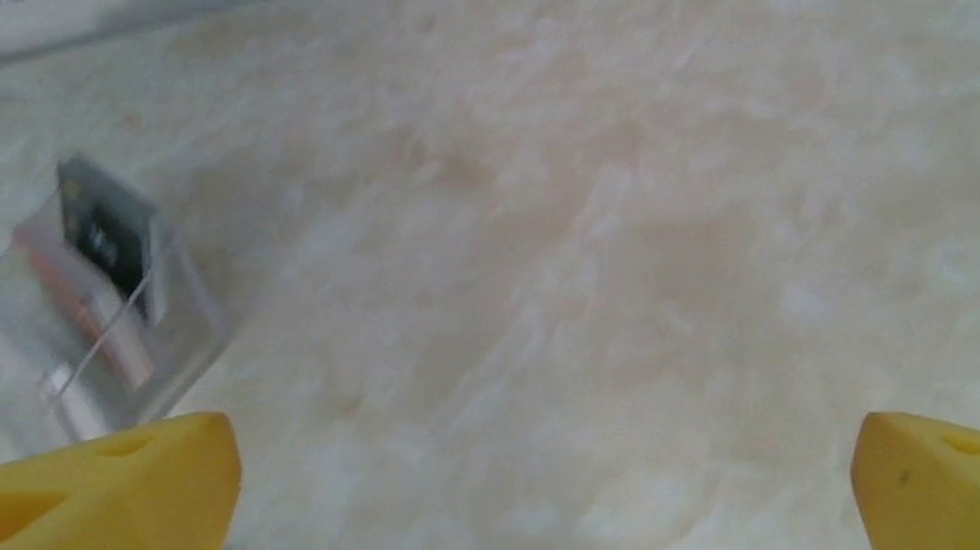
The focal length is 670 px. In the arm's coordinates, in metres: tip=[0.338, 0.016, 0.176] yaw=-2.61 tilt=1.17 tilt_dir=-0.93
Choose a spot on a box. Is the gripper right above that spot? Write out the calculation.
Box: at (97, 296)
Spot straight below the gripper: below the picture
Error right in the picture ≈ -0.216 m
Error up in the picture ≈ 0.113 m
Picture right, in the arm's axes = (cos(yaw), sin(yaw)) = (cos(-2.61), sin(-2.61)) = (-0.862, -0.507)
Picture up, in the arm's axes = (-sin(yaw), cos(yaw)) = (0.507, -0.862)
Move = error right × picture right + error up × picture up = -0.216 × (-0.862, -0.507) + 0.113 × (0.507, -0.862) = (0.243, 0.012) m
New position = tip + move = (0.338, 0.016) + (0.243, 0.012) = (0.581, 0.028) m
Distance to move = √(0.243² + 0.012²) = 0.243 m
Lined up (within 0.02 m)? 0.243 ≥ 0.02, so no
